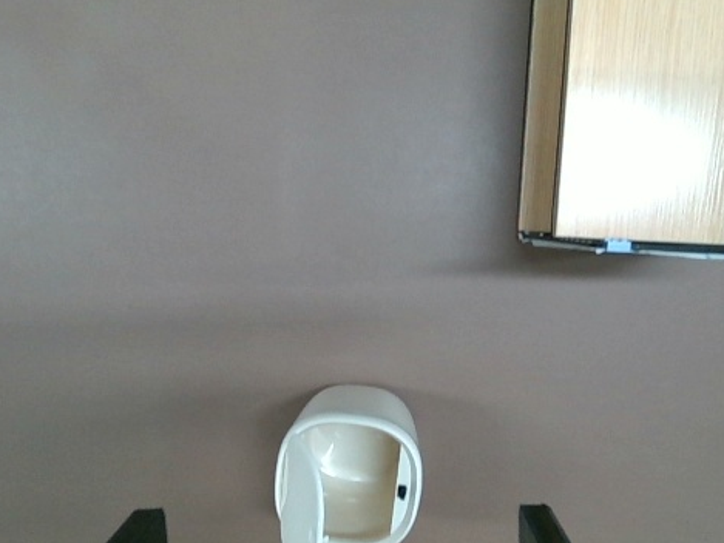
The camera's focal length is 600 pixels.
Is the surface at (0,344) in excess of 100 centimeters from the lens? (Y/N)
N
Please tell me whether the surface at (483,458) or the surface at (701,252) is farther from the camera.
the surface at (483,458)
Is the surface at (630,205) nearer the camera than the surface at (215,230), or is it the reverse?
the surface at (630,205)
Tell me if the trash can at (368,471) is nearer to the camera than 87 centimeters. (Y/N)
Y
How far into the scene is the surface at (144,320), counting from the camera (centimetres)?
66.1 centimeters
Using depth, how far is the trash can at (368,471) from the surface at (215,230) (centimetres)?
29.9 centimeters
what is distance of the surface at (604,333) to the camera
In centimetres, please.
63.2 centimeters
